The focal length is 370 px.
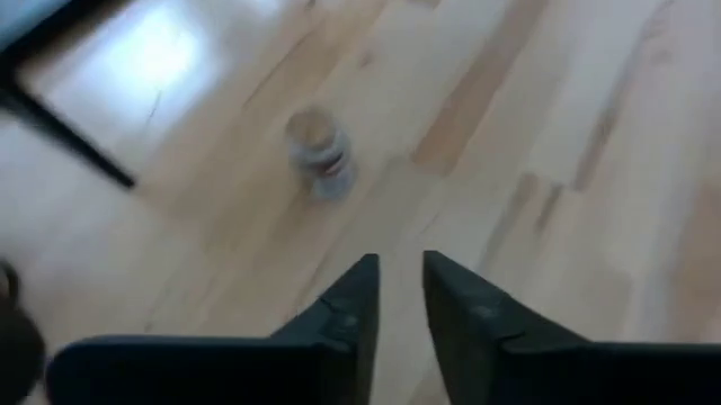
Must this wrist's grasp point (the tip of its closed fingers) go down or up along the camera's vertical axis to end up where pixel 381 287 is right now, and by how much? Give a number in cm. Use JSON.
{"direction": "down", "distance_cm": 3.3}

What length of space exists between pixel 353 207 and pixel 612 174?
184 mm

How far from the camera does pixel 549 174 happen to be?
25.8 cm

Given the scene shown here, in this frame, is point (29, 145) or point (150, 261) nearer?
point (150, 261)

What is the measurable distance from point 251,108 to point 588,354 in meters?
0.308

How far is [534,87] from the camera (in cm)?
29.4

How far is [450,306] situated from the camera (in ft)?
0.252

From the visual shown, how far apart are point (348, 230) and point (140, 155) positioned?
0.604 feet

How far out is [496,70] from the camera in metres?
0.305

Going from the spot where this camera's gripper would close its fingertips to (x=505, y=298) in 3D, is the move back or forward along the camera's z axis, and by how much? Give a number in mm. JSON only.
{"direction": "back", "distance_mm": 35}

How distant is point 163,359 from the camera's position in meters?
0.034

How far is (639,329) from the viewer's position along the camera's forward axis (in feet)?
0.692

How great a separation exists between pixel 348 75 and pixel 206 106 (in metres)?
0.124

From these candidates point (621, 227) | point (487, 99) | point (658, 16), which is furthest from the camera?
point (658, 16)

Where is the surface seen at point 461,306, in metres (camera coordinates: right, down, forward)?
(0.019, 0.019, 0.070)

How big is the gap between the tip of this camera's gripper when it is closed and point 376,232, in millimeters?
139

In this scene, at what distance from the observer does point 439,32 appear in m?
0.329

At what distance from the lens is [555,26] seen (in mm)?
322

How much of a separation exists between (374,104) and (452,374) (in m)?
0.250

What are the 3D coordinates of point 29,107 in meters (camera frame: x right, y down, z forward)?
(-0.181, -0.054, 0.196)

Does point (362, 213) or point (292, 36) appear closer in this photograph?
point (362, 213)

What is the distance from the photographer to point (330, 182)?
24.3 centimetres

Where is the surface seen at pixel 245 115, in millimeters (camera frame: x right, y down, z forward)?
(-98, -75, 303)

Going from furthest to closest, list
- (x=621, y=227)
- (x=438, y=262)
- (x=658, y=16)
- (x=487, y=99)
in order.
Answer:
(x=658, y=16) → (x=487, y=99) → (x=621, y=227) → (x=438, y=262)

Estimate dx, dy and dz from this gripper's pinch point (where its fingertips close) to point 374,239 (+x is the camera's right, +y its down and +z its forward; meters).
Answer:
(-0.002, 0.003, 0.137)

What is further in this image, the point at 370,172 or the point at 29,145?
the point at 29,145

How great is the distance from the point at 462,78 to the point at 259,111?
17.1 centimetres
